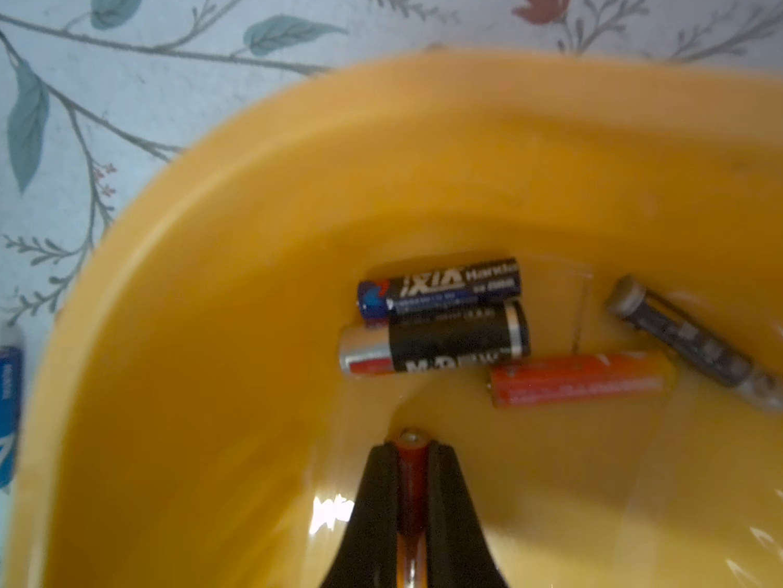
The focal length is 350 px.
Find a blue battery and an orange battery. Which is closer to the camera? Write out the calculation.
Blue battery: pixel (5, 383), depth ≈ 11.5 cm
Orange battery: pixel (566, 378), depth ≈ 8.7 cm
Compare the depths: 8.7 < 11.5
Closer: orange battery
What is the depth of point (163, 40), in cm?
11.1
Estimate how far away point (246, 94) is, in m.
0.108
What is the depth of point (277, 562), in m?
0.102
